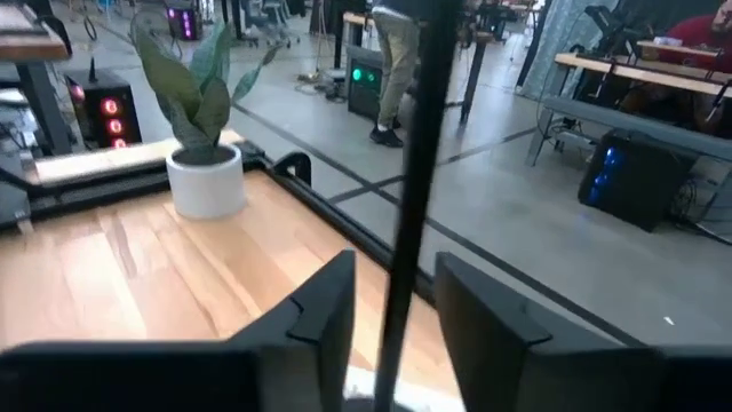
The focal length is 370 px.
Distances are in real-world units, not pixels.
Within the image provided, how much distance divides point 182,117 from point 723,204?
299.6 cm

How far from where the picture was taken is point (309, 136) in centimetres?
299.7

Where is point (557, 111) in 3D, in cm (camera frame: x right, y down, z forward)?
(136.9, -65.1, 261.4)

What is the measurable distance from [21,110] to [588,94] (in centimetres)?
371.1

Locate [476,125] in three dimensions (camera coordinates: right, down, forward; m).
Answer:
(1.080, -0.753, 3.574)

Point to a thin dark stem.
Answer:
(413, 172)

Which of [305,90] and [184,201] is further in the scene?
[305,90]

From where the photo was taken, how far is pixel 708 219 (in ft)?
7.466

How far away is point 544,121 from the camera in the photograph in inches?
111.15

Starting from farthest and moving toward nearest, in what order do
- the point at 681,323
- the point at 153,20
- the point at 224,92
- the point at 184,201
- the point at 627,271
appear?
the point at 153,20
the point at 627,271
the point at 681,323
the point at 184,201
the point at 224,92

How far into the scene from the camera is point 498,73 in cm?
511.3

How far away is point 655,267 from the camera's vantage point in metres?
1.901

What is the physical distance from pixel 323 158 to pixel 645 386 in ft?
8.810

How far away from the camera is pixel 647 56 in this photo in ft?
7.848

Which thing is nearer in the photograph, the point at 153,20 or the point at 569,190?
the point at 569,190

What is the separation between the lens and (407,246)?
0.081 metres

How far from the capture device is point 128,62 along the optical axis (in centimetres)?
396.1

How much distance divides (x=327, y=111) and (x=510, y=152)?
169.7 centimetres
